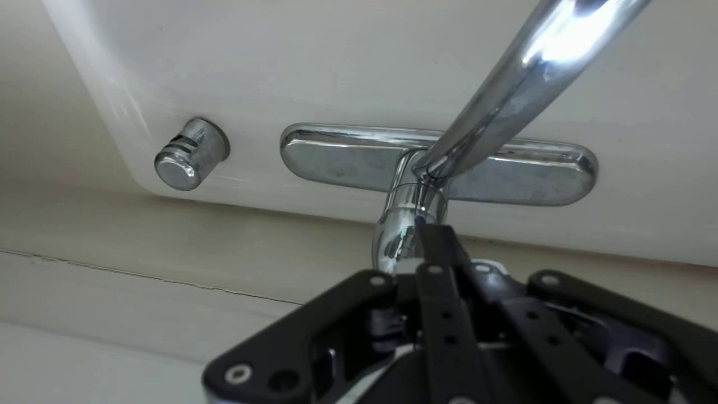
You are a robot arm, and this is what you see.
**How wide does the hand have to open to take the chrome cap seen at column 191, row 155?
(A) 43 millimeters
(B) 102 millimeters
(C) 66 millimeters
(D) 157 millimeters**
A

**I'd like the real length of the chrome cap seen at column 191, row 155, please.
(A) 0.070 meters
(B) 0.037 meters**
A

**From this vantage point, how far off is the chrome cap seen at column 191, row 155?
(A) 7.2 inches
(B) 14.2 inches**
B

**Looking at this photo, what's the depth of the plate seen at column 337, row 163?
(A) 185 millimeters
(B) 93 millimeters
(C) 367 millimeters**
C

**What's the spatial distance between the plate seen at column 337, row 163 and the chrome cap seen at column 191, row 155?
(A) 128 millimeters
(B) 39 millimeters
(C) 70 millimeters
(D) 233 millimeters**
A

